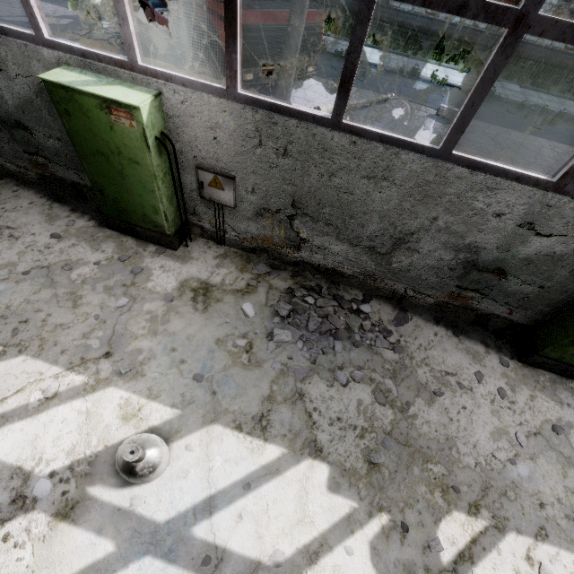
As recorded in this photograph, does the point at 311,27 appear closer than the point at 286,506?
No

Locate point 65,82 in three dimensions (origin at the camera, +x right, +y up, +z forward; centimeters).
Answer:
(-270, 249, 349)

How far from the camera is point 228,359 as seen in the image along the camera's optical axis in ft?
14.1

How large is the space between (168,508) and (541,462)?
4.97m

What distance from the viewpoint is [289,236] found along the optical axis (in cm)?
496

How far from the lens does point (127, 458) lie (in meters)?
3.03

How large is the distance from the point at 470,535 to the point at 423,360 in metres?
2.20

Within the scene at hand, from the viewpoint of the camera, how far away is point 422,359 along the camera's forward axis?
15.6 ft

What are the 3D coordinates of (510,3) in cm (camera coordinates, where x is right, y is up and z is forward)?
(1509, 1915, 1936)

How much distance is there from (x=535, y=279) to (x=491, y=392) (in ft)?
6.13

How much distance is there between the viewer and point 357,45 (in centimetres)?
283

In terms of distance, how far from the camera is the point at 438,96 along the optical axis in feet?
41.6

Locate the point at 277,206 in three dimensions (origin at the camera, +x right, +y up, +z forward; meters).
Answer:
(-0.15, 1.27, 4.55)

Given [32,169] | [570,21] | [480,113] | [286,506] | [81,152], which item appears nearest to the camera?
[570,21]

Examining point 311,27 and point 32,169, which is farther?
point 311,27

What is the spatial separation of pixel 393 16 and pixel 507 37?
19333 mm

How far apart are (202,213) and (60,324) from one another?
277 cm

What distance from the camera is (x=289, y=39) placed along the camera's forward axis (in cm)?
734

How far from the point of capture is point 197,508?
3.23m

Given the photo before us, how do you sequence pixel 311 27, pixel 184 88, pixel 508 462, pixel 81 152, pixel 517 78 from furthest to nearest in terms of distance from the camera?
pixel 517 78 > pixel 311 27 > pixel 81 152 > pixel 508 462 > pixel 184 88

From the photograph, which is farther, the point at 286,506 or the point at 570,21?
the point at 286,506

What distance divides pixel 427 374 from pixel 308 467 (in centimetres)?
237

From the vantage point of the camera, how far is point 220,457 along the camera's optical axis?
11.6 feet
